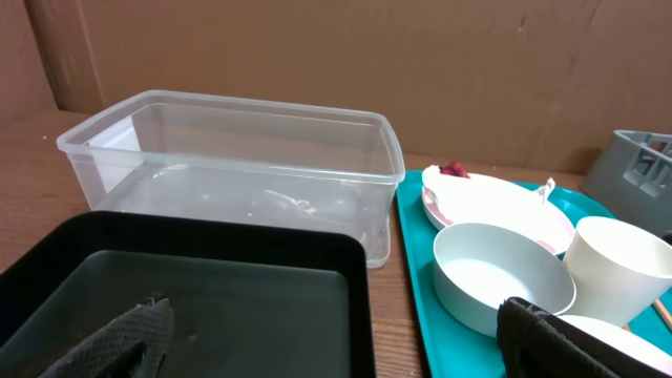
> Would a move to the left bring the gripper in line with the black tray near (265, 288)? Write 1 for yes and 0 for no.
1
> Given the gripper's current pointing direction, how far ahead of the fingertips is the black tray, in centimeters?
Roughly 16.9 cm.
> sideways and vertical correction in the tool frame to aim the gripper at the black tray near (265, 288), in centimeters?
Left by 6.6 cm; down by 14.5 cm.
